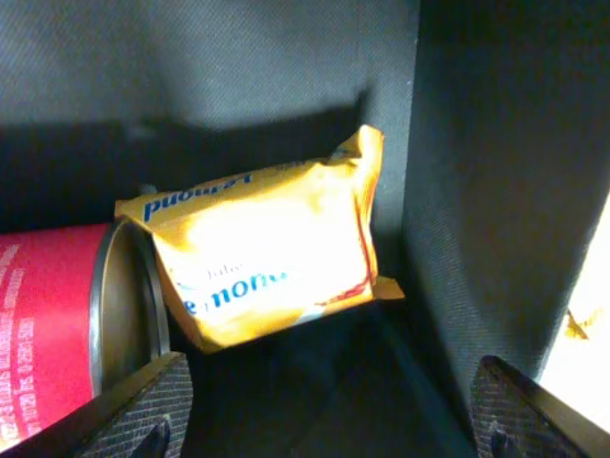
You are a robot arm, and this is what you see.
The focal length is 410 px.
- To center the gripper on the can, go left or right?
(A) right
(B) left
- (B) left
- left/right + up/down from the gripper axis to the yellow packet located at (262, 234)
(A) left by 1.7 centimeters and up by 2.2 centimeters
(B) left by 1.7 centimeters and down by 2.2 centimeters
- (A) left by 1.7 centimeters and up by 2.2 centimeters
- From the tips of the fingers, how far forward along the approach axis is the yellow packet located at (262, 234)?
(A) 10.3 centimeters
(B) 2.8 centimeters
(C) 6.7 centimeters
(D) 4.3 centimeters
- (B) 2.8 centimeters
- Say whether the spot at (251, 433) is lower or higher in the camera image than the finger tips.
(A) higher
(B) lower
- (B) lower
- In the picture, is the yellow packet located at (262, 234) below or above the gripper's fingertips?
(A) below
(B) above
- (B) above
